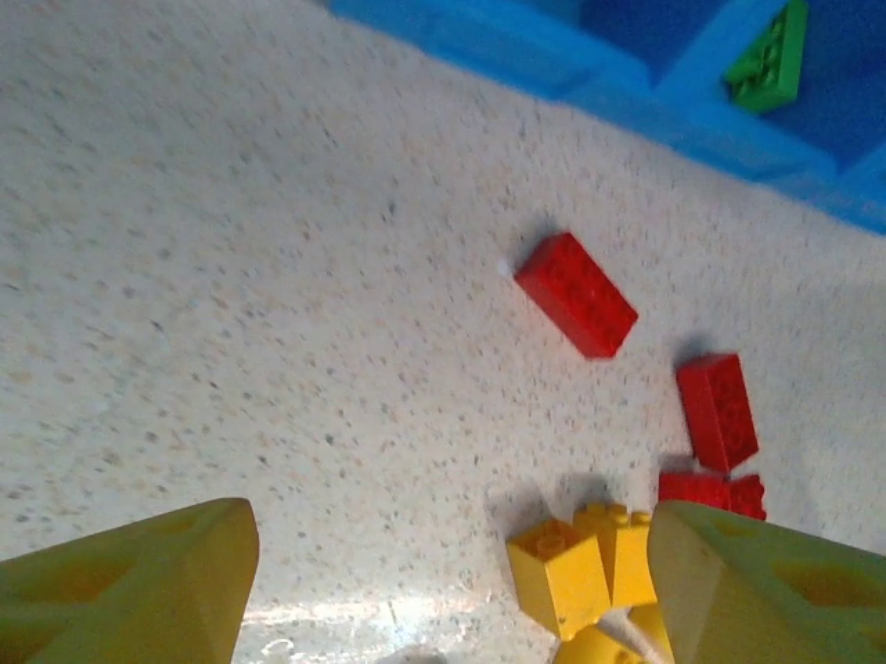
Looking at the gripper camera image, is the red lego at pixel (561, 277) wider than 3 inches? (yes/no) Answer: no
Direction check: does moving the green brick at pixel (764, 76) to the red lego at pixel (561, 277) mean going left or right in the image? Answer: left
The green brick at pixel (764, 76) is the goal: which vertical direction on screen gets the red lego at pixel (561, 277) there? Answer: up
